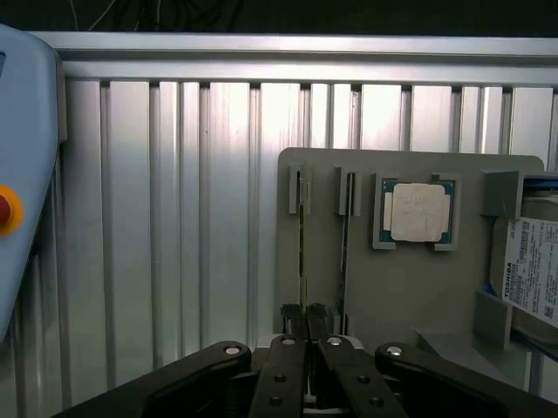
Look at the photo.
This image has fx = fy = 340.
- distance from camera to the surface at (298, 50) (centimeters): 26.7
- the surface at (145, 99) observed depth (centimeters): 27.2
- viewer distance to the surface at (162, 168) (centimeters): 27.6
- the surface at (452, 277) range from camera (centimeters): 27.0
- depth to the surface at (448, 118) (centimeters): 27.0
